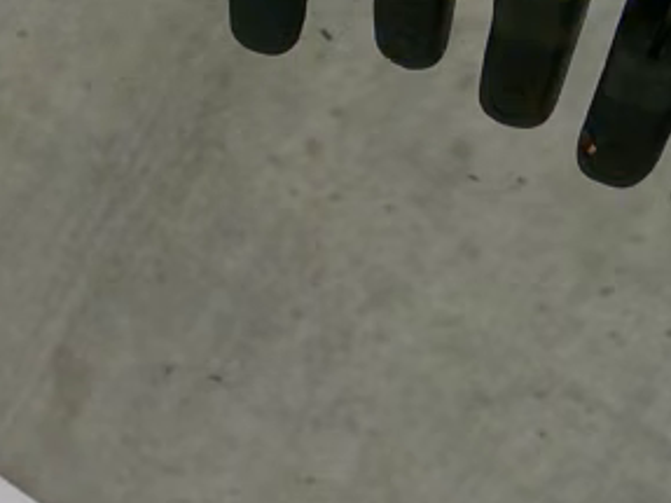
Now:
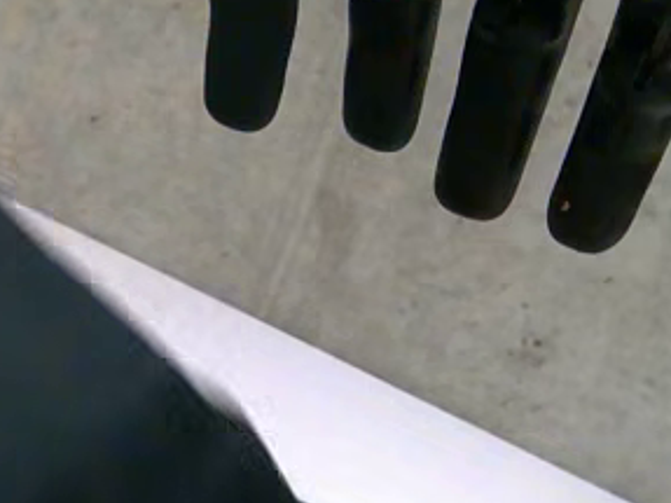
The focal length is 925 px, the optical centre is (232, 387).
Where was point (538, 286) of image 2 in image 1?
[248, 476]
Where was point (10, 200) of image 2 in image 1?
out of view
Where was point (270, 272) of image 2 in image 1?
out of view
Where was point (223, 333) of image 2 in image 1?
out of view
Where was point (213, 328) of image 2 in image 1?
out of view
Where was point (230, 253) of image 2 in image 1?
out of view
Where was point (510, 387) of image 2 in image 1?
out of view
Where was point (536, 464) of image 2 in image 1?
out of view
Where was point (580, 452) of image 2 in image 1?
out of view
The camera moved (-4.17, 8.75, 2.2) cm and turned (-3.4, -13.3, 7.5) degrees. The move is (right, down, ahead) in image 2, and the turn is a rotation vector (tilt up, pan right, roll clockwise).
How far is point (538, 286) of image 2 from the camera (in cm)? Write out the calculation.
Same point in image 1: (248, 476)
Lens distortion: small
Corrected for the turn = (248, 476) rotated by (3.4, 13.3, -7.5) degrees = (475, 405)
Disparity in y = 405 - 286 = 119 px
Pixels from centre = 405 - 387 = 18 px
Depth = (focal length * move down - pixels from centre * move ahead) / disparity = (925 * 8.75 - 18 * 2.2) / 119 = (8093.75 - 39.6) / 119 = 8054.15 / 119 = 67.7 cm
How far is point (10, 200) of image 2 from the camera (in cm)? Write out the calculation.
Same point in image 1: out of view, so can't triangulate
Depth by eye ~ 86.0 cm
